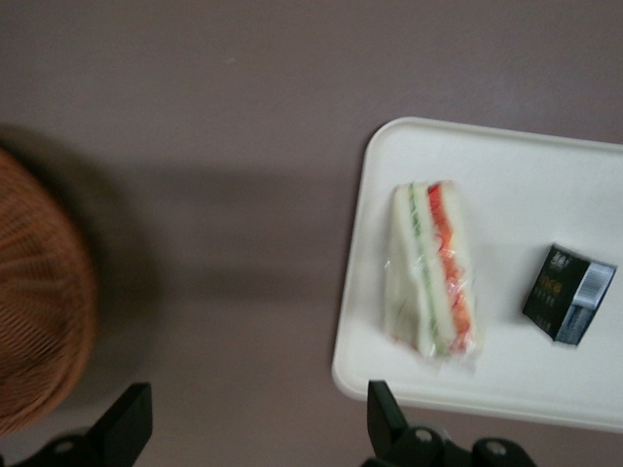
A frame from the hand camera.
### I'd like the distance from the camera to the point at (310, 199). Answer in centimeters.
34.3

### Is the point at (546, 127) less than 20 cm away from where the picture was taken?
no

### What depth would a depth sensor at the camera report for the tray at (506, 194) in centimeters?
33.3

### How far are the tray at (506, 194) and the point at (310, 199) from each other in centimeters?
17.5

### Answer this for the image: the point at (182, 405) closer to the camera than the point at (72, 108)?
no

### Estimate how far from the lens the point at (349, 391) is. Answer in centimeters.
38.3

### ok so the point at (215, 424) and the point at (226, 212), which one is further away from the camera in this shot
point at (215, 424)

### I want to know how far the point at (215, 424) is from the point at (349, 391). Answer in centimeters.
14.9

